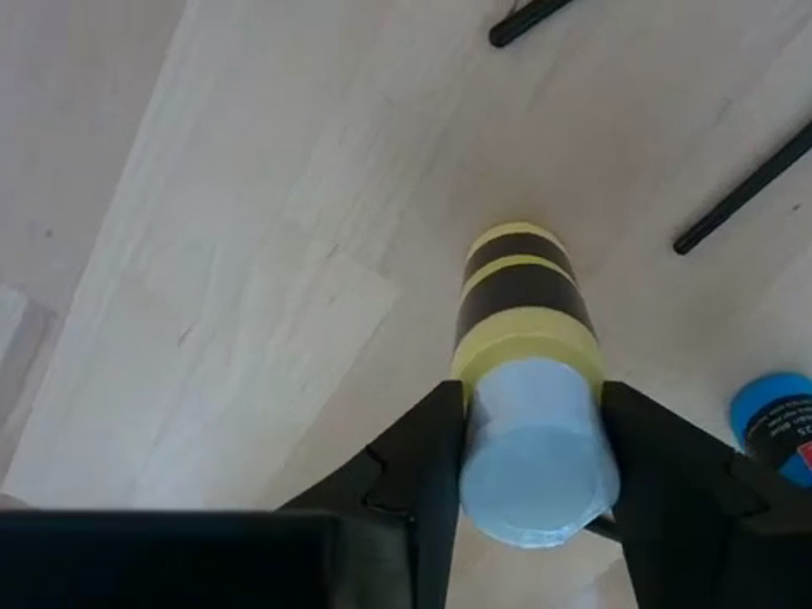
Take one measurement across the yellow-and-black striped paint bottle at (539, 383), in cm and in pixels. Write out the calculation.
Real span ≈ 2.6 cm
Edge pixels: (465, 389), (603, 379)
Span in pixels = √((603 − 465)² + (389 − 379)²) = 138 px
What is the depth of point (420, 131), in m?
0.161
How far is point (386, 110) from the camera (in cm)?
15.9
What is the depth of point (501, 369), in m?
0.101
